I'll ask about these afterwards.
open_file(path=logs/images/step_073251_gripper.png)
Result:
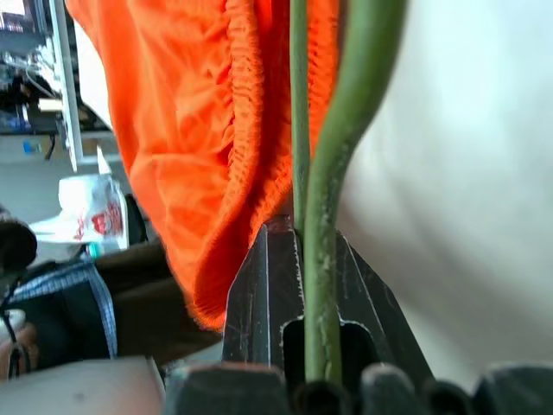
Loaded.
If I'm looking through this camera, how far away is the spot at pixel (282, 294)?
62 mm
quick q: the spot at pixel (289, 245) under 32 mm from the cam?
no
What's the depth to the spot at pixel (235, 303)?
66 mm
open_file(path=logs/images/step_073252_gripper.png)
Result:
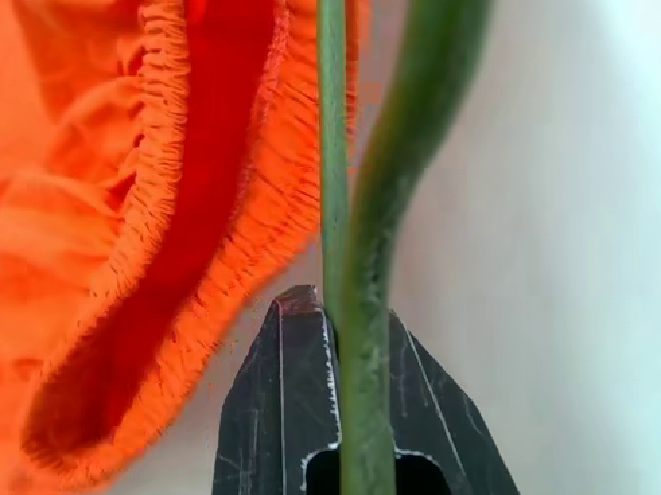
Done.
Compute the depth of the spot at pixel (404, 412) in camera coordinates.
63 mm
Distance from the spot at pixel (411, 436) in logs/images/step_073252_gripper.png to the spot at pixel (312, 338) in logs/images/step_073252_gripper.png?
18 mm
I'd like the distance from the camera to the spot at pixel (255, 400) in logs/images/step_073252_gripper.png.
63 mm
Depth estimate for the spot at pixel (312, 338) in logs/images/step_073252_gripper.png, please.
70 mm
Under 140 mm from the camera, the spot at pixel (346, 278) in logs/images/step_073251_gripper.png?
yes
